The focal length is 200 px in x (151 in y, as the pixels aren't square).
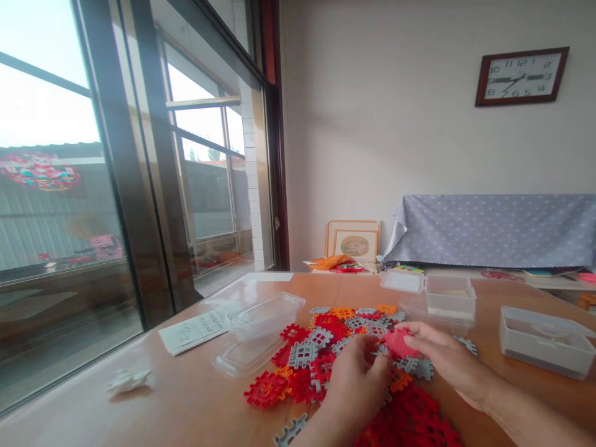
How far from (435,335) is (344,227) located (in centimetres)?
149.3

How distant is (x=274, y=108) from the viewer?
4.802 feet

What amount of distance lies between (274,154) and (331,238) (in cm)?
101.8

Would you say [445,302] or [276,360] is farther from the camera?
[445,302]

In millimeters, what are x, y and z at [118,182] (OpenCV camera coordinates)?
(-520, -158, 718)

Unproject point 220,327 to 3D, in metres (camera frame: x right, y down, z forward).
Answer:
(-0.199, 0.365, 0.559)

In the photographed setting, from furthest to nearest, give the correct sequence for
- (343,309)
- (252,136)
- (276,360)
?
(252,136) > (343,309) > (276,360)

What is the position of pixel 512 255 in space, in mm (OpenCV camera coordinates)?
(1603, 319, 1201)

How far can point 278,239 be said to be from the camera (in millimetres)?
1694

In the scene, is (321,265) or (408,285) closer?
(408,285)

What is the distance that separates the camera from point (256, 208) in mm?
1803

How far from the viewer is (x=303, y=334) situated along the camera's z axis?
0.46m

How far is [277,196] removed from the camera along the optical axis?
64.24 inches

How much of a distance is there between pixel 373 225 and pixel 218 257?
1628 millimetres

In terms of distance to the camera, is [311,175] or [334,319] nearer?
[334,319]

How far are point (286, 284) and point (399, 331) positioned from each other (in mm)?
636

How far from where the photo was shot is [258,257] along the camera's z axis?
1.86 metres

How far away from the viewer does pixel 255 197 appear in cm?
176.4

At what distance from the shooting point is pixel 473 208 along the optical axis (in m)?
1.23

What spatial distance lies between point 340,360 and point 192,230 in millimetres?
3114

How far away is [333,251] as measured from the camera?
178.6 cm

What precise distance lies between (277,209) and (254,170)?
43.6cm

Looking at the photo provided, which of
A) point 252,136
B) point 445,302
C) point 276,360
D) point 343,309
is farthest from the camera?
point 252,136
